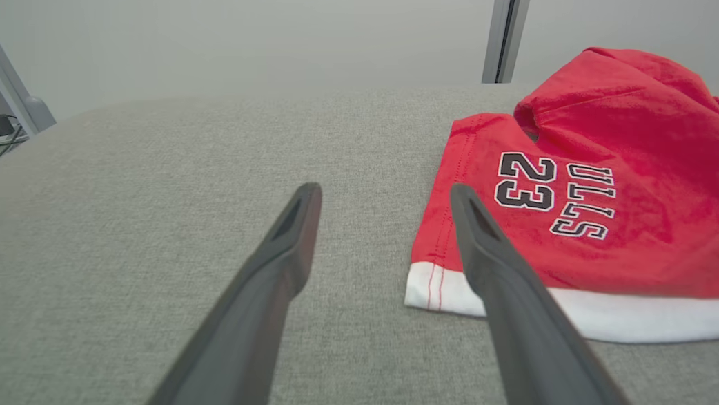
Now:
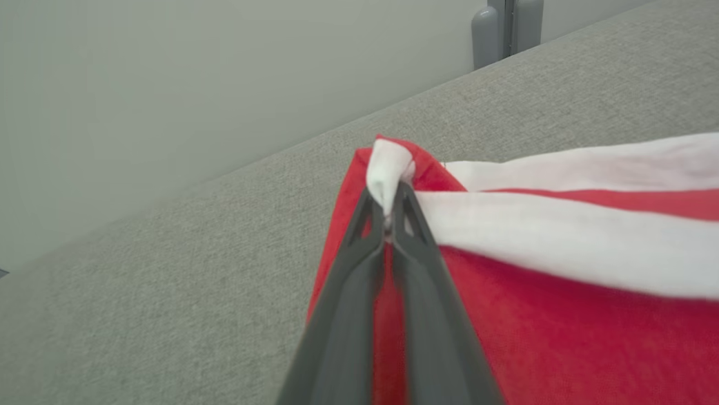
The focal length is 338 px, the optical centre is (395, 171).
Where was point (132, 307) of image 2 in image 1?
[239, 106]
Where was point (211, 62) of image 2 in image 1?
[287, 59]
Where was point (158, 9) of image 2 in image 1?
[273, 16]
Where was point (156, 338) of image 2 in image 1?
[251, 113]
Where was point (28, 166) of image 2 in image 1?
[132, 82]
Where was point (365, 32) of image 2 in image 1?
[388, 74]
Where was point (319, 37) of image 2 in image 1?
[359, 67]
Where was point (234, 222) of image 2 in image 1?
[297, 94]
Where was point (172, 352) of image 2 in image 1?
[259, 116]
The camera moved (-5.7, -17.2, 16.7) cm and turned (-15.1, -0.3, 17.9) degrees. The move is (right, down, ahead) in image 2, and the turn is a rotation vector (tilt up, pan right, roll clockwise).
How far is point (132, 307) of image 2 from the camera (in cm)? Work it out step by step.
Same point in image 1: (239, 106)
Lens distortion: too large to triangulate
Estimated depth ~ 16.4 cm
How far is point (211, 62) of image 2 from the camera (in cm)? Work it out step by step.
Same point in image 1: (287, 59)
Lens distortion: small
With the camera's turn undone = (287, 59) rotated by (15.1, 0.3, -17.9) degrees = (229, -4)
Parallax in y = -4 - 62 = -66 px
Pixels from centre = -4 - 171 = -175 px
Depth = (focal length * move down - pixels from centre * move ahead) / parallax = (338 * (-17.2) - (-175) * 16.7) / (-66) = (-5813.6 - (-2922.5)) / (-66) = -2891.1 / (-66) = 43.8 cm
